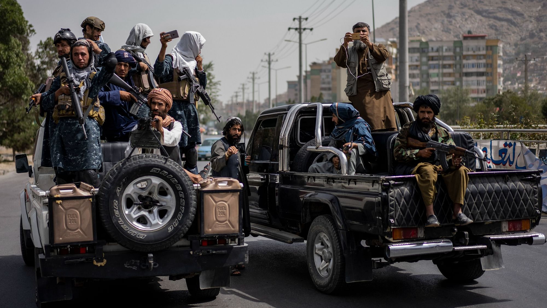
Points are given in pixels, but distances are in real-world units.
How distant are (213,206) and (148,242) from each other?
63 cm

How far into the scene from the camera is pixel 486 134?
1584 centimetres

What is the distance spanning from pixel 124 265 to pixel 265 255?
12.0 ft

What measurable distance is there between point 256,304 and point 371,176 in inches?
66.5

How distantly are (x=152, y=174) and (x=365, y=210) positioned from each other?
1.91 meters

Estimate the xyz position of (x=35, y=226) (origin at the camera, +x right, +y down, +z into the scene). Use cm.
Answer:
(-210, 64, 513)

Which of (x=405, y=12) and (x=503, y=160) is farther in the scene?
(x=405, y=12)

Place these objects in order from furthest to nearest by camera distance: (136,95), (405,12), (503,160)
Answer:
1. (405,12)
2. (503,160)
3. (136,95)

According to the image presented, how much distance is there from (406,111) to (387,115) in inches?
30.5

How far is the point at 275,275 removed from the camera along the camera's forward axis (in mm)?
6949

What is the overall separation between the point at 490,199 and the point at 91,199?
360cm

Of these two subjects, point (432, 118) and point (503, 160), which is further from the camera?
point (503, 160)

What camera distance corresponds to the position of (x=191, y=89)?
746cm

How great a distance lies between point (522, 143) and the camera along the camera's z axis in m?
11.5

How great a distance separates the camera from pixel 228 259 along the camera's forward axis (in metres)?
5.14

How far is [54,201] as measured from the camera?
454 cm

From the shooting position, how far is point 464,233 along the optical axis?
5.39 metres

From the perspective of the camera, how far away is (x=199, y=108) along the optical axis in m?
61.3

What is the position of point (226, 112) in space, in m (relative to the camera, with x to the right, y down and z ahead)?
(-1.31, -1.17, 16.20)

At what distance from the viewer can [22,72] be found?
1043 inches

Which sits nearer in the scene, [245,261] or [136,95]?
[245,261]

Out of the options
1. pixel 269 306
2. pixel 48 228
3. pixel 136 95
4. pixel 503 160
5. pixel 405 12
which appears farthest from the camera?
pixel 405 12

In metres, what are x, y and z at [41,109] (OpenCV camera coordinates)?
(-2.39, -0.45, 5.99)
